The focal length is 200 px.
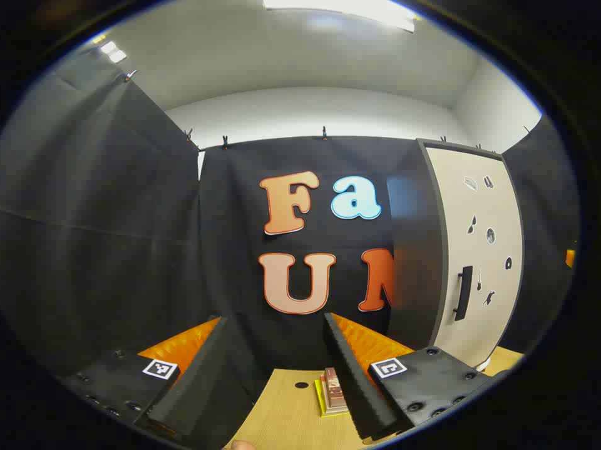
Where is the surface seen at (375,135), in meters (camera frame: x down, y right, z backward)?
(-0.602, 0.464, -1.031)

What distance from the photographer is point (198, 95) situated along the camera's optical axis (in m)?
1.557

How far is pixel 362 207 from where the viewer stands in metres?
0.889

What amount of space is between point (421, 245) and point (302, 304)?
0.571 meters

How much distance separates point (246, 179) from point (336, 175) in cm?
45.2

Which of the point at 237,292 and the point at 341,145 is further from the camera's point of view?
the point at 341,145

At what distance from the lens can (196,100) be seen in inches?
64.31

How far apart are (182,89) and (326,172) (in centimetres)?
194.7

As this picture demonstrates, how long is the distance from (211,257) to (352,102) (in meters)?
1.770

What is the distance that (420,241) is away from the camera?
48.7 centimetres

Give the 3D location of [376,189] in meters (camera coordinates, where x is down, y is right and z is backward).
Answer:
(-0.191, 0.370, -0.905)

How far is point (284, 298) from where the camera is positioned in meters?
0.829

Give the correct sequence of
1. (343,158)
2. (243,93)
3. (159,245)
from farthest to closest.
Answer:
(243,93) → (343,158) → (159,245)

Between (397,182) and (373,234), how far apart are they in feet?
1.012

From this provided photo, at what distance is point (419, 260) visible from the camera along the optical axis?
0.485 meters

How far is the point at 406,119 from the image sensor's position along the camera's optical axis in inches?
52.14

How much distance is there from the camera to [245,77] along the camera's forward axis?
1.430m

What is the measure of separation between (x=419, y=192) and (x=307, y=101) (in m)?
1.539

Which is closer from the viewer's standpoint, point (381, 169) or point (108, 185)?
point (108, 185)

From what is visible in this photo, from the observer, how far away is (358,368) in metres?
0.075

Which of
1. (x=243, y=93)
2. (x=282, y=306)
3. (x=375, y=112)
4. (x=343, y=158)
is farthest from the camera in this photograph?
(x=243, y=93)

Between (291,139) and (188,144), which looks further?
(291,139)

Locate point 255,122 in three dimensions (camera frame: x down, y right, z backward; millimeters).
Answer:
(-1000, -358, -1466)
